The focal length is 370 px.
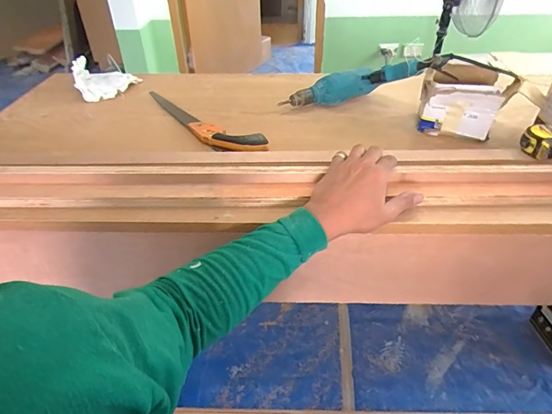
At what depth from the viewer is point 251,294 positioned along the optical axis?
1.471 ft

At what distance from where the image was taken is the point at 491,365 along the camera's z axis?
3.297 feet

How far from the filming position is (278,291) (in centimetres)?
59.1

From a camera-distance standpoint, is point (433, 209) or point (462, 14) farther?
point (462, 14)

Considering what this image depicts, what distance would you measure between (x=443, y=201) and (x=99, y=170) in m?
0.50

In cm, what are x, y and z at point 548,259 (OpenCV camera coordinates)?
(39.7, 7.6, 54.7)

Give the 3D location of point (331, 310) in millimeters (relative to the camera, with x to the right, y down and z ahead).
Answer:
(171, 320, 1153)

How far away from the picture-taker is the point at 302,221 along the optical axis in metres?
0.46

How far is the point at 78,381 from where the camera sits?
6.84 inches

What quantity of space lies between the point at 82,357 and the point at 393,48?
2474mm

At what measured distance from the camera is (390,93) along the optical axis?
0.84 m

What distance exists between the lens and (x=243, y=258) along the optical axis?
0.45 m

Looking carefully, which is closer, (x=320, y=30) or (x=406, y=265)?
(x=406, y=265)

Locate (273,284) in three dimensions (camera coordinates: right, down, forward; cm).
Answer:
(-0.3, 9.8, 47.1)

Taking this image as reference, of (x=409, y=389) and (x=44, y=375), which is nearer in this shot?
(x=44, y=375)

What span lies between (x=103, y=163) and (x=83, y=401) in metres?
0.47

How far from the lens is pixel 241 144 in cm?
64.7

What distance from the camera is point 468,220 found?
20.44 inches

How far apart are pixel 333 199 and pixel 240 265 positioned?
0.14 metres

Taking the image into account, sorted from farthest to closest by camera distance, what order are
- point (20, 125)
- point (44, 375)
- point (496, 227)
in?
point (20, 125) → point (496, 227) → point (44, 375)

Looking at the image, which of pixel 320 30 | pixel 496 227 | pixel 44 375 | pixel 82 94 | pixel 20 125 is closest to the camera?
pixel 44 375

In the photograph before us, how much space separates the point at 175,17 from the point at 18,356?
2215 millimetres

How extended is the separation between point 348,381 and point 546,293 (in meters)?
0.55
